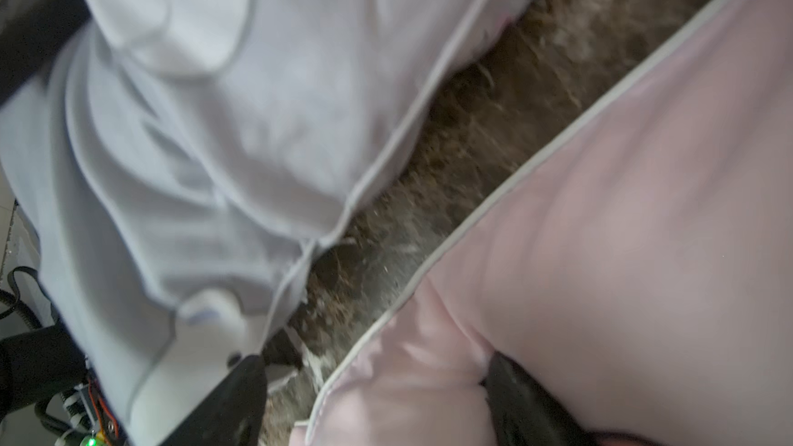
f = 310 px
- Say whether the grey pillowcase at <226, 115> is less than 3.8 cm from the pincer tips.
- no
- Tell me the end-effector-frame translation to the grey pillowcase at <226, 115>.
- left by 4.0 cm, up by 7.0 cm, forward by 1.9 cm
